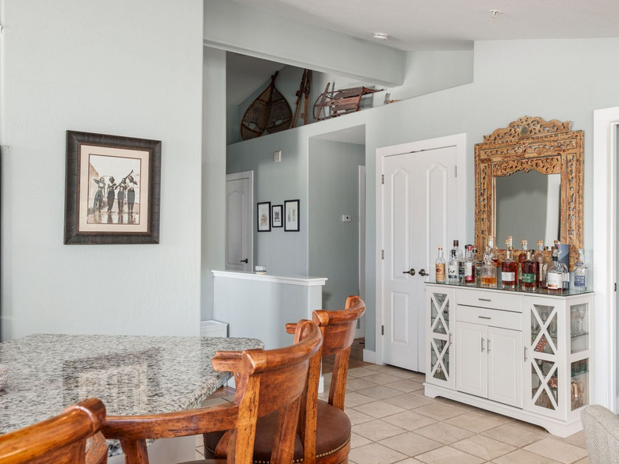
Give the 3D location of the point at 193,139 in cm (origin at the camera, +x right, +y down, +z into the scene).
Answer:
(-77, -62, 369)

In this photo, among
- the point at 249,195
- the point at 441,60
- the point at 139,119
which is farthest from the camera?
the point at 249,195

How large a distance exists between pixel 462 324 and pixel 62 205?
112 inches

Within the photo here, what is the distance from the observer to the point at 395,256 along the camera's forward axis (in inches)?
206

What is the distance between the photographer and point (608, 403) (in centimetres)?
363

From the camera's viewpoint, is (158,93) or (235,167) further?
(235,167)

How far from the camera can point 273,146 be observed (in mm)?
6872

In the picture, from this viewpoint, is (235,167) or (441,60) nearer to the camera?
(441,60)

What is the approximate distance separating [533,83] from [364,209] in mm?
3165

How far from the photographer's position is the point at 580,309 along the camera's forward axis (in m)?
3.60

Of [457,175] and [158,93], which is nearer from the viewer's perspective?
[158,93]

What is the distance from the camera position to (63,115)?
3.20 metres

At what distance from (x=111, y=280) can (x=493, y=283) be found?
2708 mm

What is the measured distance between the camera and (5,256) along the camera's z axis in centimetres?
302

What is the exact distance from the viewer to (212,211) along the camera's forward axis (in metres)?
5.22

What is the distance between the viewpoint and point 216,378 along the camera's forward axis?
56.9 inches

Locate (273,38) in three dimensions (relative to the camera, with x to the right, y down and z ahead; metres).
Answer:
(-0.30, -1.60, 4.51)

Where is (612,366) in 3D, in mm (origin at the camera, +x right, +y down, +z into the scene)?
(2077, 922, 3636)

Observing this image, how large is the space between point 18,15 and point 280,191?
399cm

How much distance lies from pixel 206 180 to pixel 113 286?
1.95 metres

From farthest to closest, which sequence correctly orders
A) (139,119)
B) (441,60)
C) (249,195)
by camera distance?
(249,195) → (441,60) → (139,119)

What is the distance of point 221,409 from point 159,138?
2.85 m

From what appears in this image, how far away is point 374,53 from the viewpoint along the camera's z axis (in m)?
5.22
